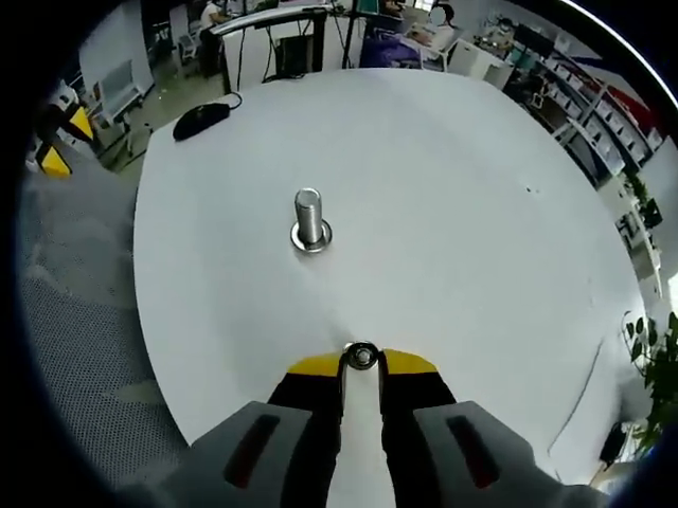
Between the short threaded steel stud at (308, 218) and the spot at (263, 156), how much farther out is the latter? Tell me briefly.
Looks like 9.3 centimeters.
does the spot at (376, 163) sit closer to the lens than the small metal washer at (360, 357) does
Return a boolean.
False
camera to the white table at (456, 211) distance pls
Tell me briefly.
The camera is 25.1 centimeters from the white table at (456, 211).
What's the camera depth reading for the spot at (359, 116)? Tell me briefly.
Around 31.4 centimeters.
Please tell me the depth of the spot at (249, 367) as seen from the camera. Tell me briefly.
15.6 centimeters from the camera.
